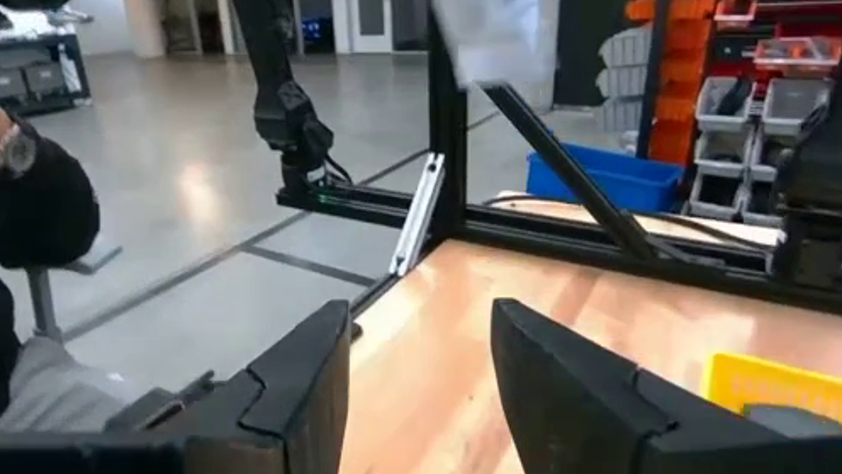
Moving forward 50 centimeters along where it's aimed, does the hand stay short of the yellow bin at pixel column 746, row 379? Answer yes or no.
no
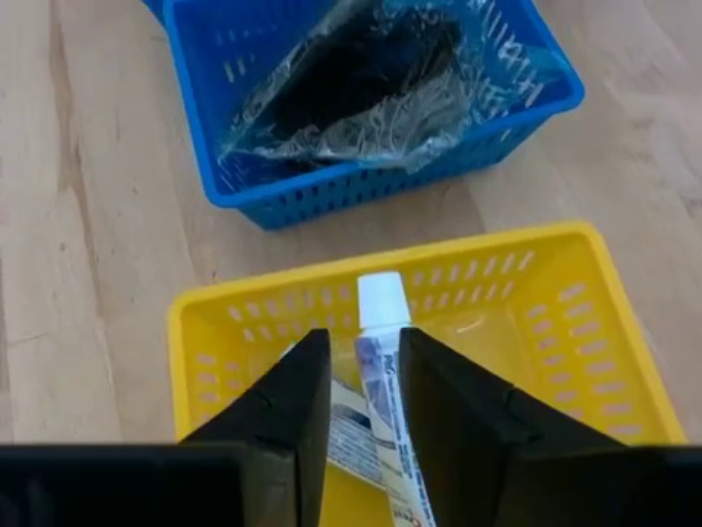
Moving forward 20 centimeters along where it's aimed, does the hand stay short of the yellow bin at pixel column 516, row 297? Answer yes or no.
no
